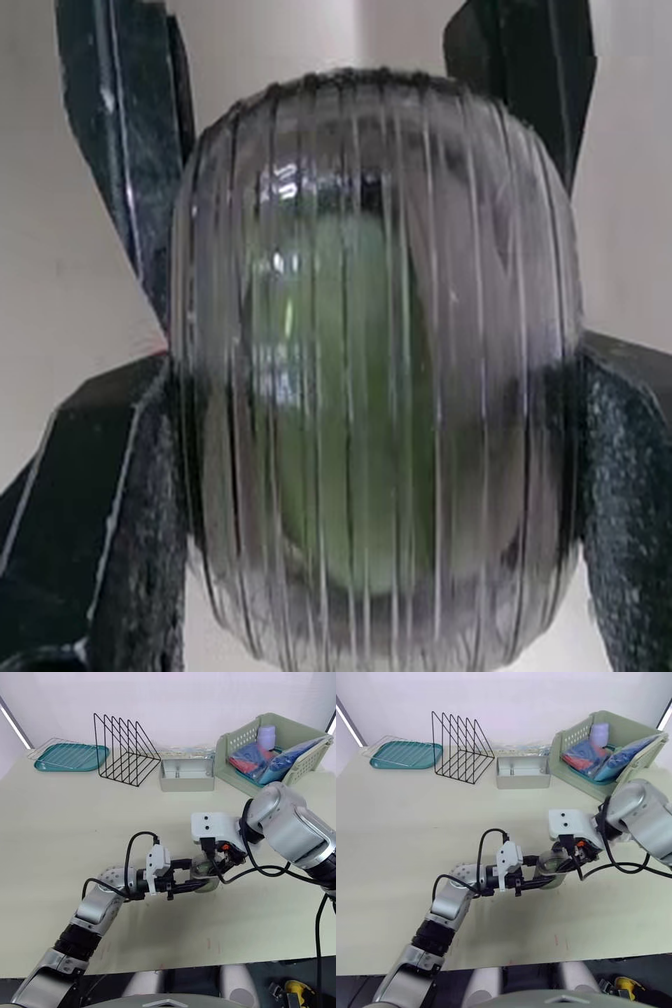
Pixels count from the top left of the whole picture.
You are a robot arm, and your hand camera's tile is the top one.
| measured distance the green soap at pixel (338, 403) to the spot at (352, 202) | 1.9 cm |
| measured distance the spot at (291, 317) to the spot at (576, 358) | 2.9 cm |
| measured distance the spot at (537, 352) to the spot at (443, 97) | 2.8 cm |
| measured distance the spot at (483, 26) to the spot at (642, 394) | 5.8 cm |
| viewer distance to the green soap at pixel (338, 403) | 8.5 cm |
